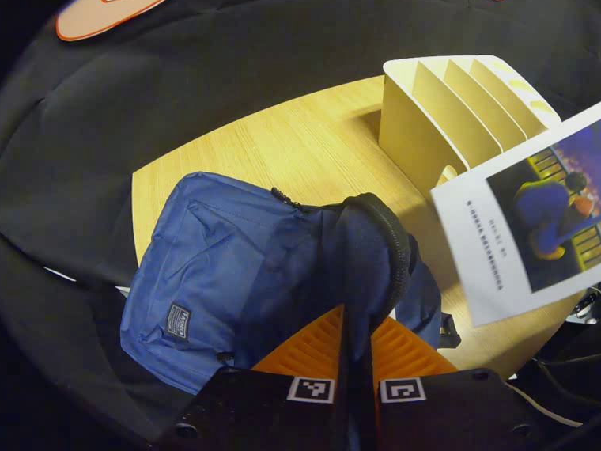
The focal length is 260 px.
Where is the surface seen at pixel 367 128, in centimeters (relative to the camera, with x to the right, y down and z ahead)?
(14.7, -25.2, 52.5)

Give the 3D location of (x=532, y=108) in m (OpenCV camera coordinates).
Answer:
(0.423, -0.247, 0.271)

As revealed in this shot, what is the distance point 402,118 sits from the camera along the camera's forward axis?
14.05 inches

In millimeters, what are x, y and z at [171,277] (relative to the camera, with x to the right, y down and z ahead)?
(-179, 81, 311)

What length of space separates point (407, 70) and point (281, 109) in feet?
1.12

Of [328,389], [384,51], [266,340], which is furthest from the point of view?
[384,51]

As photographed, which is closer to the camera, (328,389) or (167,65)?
(328,389)

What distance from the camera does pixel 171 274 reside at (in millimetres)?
312

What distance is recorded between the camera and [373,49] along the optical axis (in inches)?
19.04

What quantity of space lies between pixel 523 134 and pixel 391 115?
24.2 centimetres

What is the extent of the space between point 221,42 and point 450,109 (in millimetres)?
452

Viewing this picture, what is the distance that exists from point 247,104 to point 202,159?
0.18 metres

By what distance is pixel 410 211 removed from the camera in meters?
0.42

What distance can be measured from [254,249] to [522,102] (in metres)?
0.56

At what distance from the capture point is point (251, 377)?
76 mm

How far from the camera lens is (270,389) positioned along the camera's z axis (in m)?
0.07

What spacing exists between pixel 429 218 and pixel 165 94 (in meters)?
0.60

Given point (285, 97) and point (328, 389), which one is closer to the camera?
point (328, 389)

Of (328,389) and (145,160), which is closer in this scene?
(328,389)

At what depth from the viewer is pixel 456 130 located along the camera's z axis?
0.34 m

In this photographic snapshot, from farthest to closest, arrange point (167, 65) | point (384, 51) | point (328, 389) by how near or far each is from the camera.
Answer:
1. point (384, 51)
2. point (167, 65)
3. point (328, 389)

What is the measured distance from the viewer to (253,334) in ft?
0.91

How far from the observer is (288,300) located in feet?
0.98
